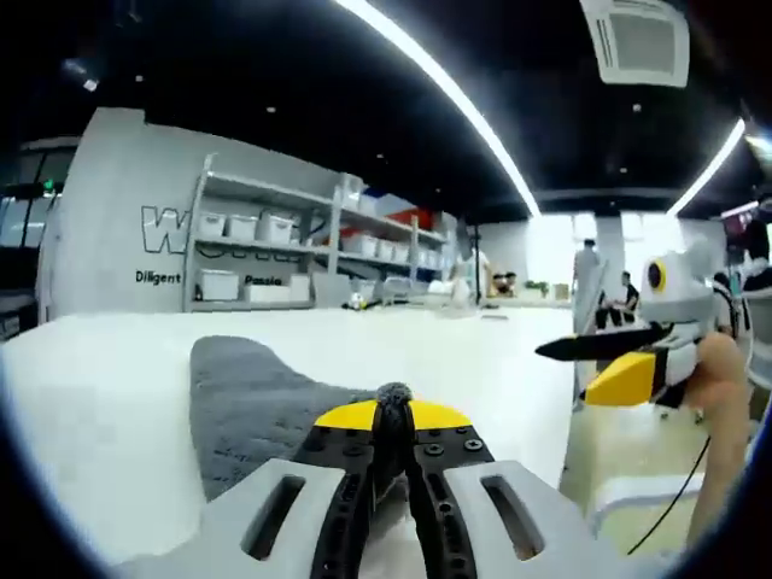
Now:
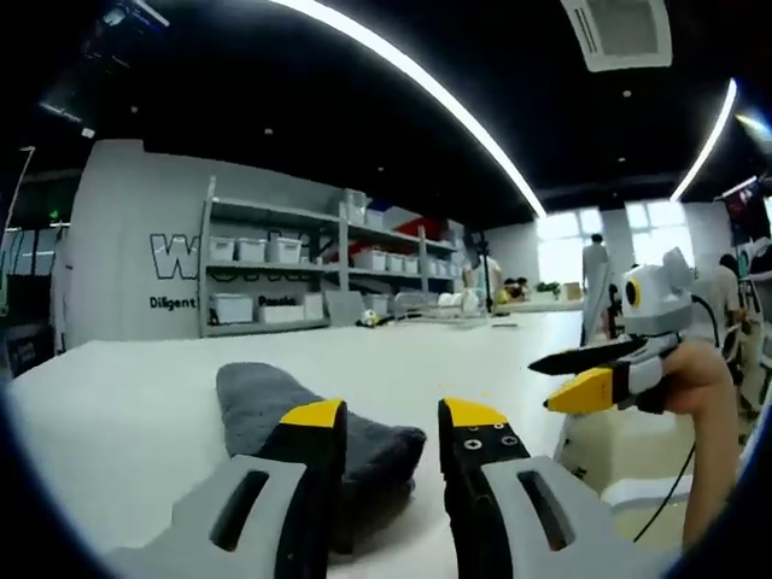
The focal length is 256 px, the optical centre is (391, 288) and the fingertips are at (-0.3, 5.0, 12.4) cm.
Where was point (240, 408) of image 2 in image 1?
[211, 381]
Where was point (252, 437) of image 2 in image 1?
[222, 413]
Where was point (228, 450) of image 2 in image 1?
[194, 427]
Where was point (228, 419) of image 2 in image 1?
[197, 392]
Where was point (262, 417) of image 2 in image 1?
[237, 394]
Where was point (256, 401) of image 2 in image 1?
[231, 375]
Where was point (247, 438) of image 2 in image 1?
[216, 414]
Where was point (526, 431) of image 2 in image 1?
[511, 429]
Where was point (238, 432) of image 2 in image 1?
[206, 407]
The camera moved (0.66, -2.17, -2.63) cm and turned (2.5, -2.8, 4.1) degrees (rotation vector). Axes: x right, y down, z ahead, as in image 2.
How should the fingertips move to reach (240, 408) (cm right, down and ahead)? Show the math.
Match in image 1: (211, 381)
Lens distortion: too large to triangulate
Estimated depth ≈ 21.5 cm
Right of the camera ≈ -16.0 cm
Down from the camera ≈ 12.7 cm
From the fingertips = (right, down, depth) − fingertips = (-16.0, 12.7, 21.5) − (-0.3, 5.0, 12.4) = (-15.7, 7.7, 9.1) cm
Would the fingertips close on that exact spot? no
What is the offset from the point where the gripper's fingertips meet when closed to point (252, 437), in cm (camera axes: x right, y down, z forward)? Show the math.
Match in image 1: (222, 413)
Lens distortion: too large to triangulate
Estimated depth ≈ 17.0 cm
Right of the camera ≈ -12.0 cm
Down from the camera ≈ 12.8 cm
From the fingertips = (right, down, depth) − fingertips = (-12.0, 12.8, 17.0) − (-0.3, 5.0, 12.4) = (-11.7, 7.8, 4.6) cm
Would the fingertips close on that exact spot? no
